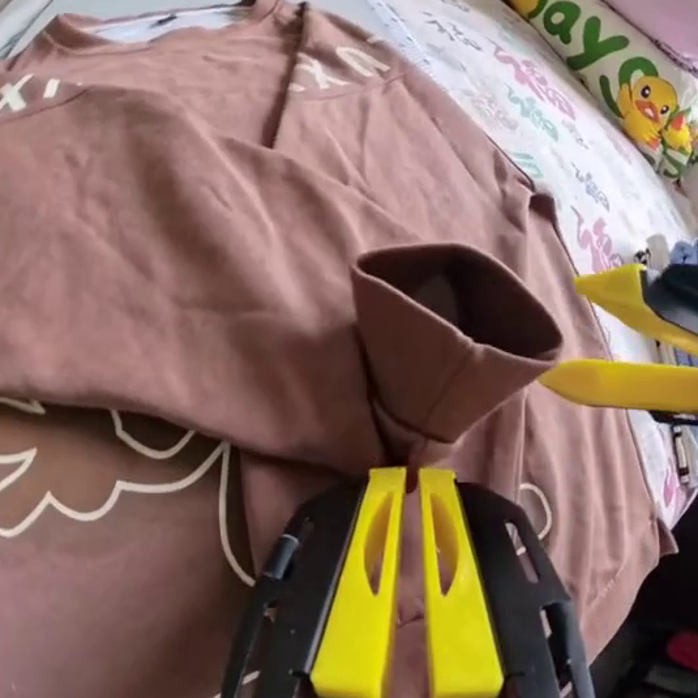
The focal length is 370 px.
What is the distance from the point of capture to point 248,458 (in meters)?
0.18

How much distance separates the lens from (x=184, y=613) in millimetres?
138

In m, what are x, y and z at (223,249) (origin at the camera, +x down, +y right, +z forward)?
(-0.061, -0.074, 0.216)

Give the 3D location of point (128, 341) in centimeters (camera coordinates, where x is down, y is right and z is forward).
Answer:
(-1.1, -11.6, 18.0)

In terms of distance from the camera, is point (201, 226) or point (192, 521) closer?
point (192, 521)

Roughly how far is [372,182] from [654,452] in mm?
467

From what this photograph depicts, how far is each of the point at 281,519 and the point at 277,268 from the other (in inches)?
5.59

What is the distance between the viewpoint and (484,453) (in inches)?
8.82

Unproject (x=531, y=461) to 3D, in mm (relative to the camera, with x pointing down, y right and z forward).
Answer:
(78, 135, 239)

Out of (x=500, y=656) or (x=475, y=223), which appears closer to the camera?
(x=500, y=656)

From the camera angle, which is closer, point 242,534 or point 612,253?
point 242,534

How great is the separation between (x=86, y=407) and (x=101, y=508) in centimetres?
5.0

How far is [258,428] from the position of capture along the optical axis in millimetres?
178

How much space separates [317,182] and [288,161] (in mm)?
28

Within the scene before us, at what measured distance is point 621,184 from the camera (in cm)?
64.3

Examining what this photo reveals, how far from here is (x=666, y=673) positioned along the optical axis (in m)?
0.59

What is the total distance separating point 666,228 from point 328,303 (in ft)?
3.35

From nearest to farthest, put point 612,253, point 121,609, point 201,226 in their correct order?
point 121,609 → point 201,226 → point 612,253

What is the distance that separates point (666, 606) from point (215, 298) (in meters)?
1.31

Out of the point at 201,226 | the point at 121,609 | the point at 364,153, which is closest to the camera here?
the point at 121,609

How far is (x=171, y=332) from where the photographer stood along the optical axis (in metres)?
0.19

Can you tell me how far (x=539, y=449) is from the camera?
245 mm

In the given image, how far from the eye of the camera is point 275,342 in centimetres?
19.6
